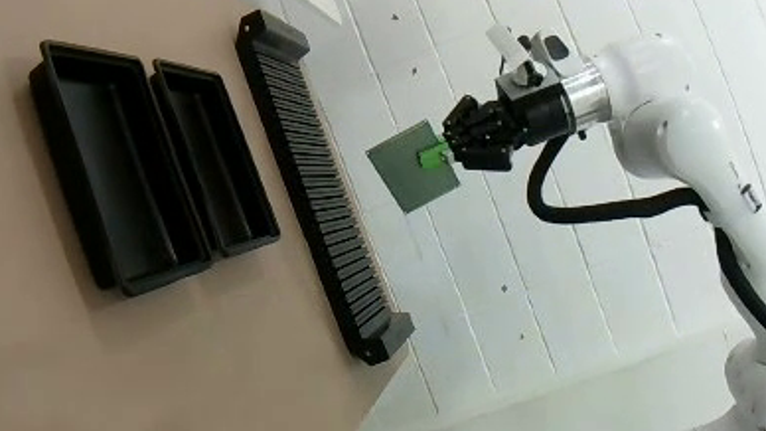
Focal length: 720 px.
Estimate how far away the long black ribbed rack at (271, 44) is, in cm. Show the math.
True span ~ 47.2 cm
Edges: (259, 12), (388, 359)
Apparent span = sqrt((388 - 259)**2 + (359 - 12)**2) = 370 px
Depth = focal length * true span / apparent span = 720 * 47.2 / 370 = 91.8 cm
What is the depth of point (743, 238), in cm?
77.4
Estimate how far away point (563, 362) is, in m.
2.080
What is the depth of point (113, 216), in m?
0.489
